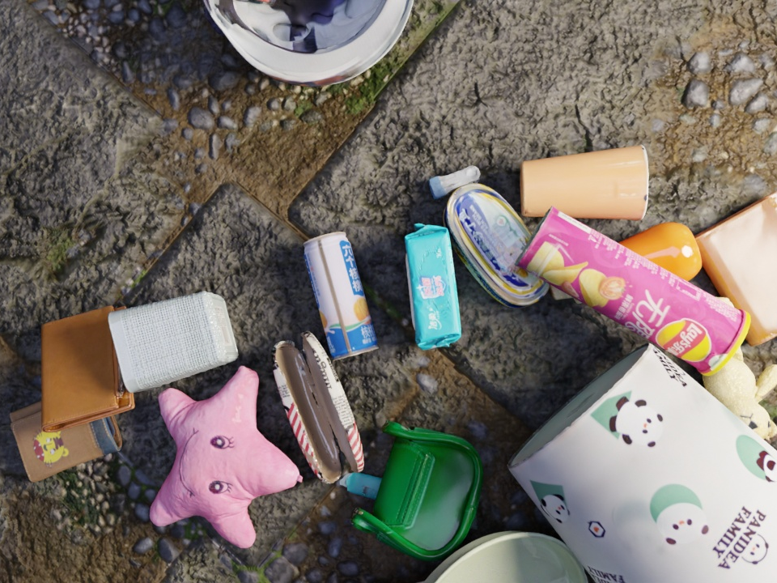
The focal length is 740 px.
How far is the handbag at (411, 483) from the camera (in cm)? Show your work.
Edges: (343, 479), (465, 539)
Physical size ≈ 14.2 cm
Size in the image = sqrt((465 - 343)^2 + (539 - 479)^2) = 136 px
Depth = focal length * physical size / size in the image = 740 * 14.2 / 136 = 77.3 cm
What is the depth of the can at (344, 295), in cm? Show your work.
Edges: (322, 234), (354, 356)
Physical size ≈ 13.8 cm
Size in the image = sqrt((354 - 322)^2 + (356 - 234)^2) = 126 px
Depth = focal length * physical size / size in the image = 740 * 13.8 / 126 = 81.0 cm
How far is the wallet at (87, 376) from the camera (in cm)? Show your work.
Edges: (88, 311), (87, 422)
Physical size ≈ 12.5 cm
Size in the image = sqrt((88 - 87)^2 + (422 - 311)^2) = 111 px
Depth = focal length * physical size / size in the image = 740 * 12.5 / 111 = 83.3 cm
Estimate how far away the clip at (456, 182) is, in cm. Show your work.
Edges: (430, 190), (480, 173)
Physical size ≈ 5.9 cm
Size in the image = sqrt((480 - 430)^2 + (190 - 173)^2) = 53 px
Depth = focal length * physical size / size in the image = 740 * 5.9 / 53 = 82.4 cm
